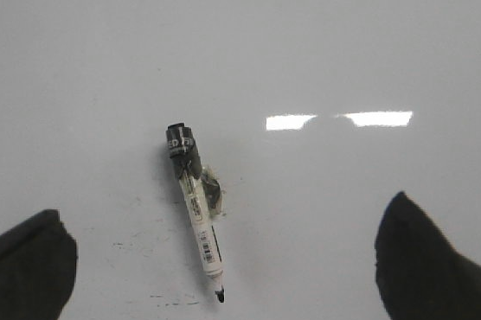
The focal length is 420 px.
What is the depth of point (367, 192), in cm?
34.0
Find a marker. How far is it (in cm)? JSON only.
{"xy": [183, 150], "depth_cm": 30.5}
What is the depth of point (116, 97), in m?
0.34
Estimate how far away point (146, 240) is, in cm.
33.8
